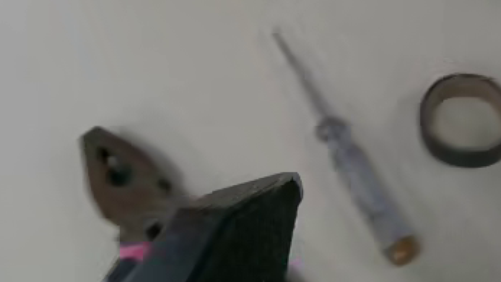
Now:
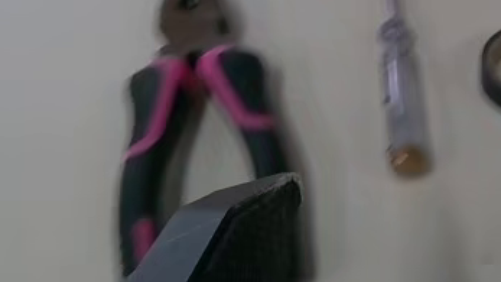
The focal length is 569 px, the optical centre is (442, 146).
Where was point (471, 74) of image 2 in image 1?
[414, 143]
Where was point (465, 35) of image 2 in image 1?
[392, 106]
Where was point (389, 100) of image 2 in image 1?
[360, 200]
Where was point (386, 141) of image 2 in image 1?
[375, 240]
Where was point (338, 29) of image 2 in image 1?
[274, 142]
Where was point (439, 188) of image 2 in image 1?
[435, 262]
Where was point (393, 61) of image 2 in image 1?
[345, 161]
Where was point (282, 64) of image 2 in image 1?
hidden
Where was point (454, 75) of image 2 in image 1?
[400, 150]
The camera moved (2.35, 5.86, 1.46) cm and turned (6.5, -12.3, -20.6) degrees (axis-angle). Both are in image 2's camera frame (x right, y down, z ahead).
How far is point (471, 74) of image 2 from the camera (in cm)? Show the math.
Same point in image 1: (414, 143)
Lens distortion: small
With the camera's turn undone = (414, 143) rotated by (-6.5, 12.3, 20.6) degrees = (526, 219)
Disparity in y = 219 - 74 = 145 px
Pixels from centre = 219 - 146 = 73 px
Depth = (focal length * move down - pixels from centre * move ahead) / disparity = (569 * 5.86 - 73 * 1.46) / 145 = (3334.34 - 106.58) / 145 = 3227.76 / 145 = 22.3 cm
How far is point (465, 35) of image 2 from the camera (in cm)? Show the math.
Same point in image 1: (392, 106)
Lens distortion: small
With the camera's turn undone = (392, 106) rotated by (-6.5, 12.3, 20.6) degrees = (518, 176)
Disparity in y = 176 - 35 = 141 px
Pixels from centre = 176 - 146 = 30 px
Depth = (focal length * move down - pixels from centre * move ahead) / disparity = (569 * 5.86 - 30 * 1.46) / 141 = (3334.34 - 43.8) / 141 = 3290.54 / 141 = 23.3 cm
